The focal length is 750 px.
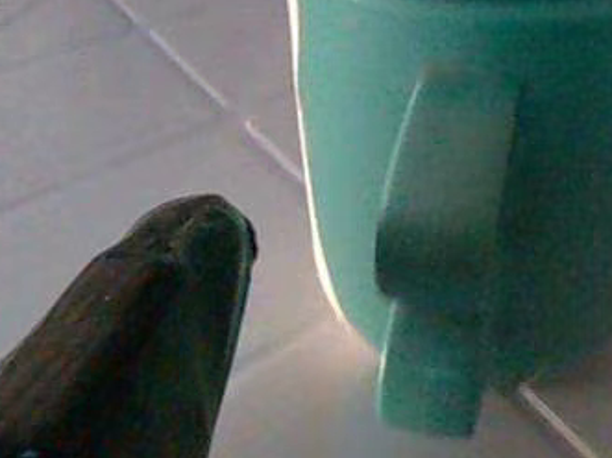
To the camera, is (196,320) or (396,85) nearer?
(196,320)

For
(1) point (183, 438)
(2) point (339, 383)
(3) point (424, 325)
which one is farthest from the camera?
(2) point (339, 383)

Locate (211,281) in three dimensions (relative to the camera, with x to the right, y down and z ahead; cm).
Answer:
(-1.0, 0.6, 8.7)

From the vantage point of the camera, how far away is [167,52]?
0.331 meters

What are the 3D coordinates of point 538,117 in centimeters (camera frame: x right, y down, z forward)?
(3.5, -1.7, 10.8)

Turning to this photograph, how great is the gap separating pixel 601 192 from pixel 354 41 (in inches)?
1.89

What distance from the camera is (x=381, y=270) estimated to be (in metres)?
0.096

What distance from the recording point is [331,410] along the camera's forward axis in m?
0.165

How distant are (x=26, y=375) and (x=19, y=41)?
320 millimetres

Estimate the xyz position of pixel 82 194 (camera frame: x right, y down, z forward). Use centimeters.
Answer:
(-6.8, -1.1, 24.5)

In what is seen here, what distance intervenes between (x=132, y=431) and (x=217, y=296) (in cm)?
2.3

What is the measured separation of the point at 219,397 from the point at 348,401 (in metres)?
0.076

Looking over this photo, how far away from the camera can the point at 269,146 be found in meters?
0.259

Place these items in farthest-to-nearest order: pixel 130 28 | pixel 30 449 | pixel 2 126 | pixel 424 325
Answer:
pixel 130 28, pixel 2 126, pixel 424 325, pixel 30 449

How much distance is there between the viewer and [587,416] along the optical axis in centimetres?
15.7

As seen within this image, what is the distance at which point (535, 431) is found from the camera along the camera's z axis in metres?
0.155

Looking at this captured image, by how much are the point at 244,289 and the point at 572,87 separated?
5.5 centimetres

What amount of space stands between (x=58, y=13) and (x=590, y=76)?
32.8 cm

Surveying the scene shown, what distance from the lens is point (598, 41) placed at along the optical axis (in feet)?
0.333

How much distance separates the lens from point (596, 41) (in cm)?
10.1

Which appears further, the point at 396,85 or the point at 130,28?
the point at 130,28

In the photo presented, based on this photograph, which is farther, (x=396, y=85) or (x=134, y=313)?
(x=396, y=85)

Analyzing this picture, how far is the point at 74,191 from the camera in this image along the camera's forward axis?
0.807ft
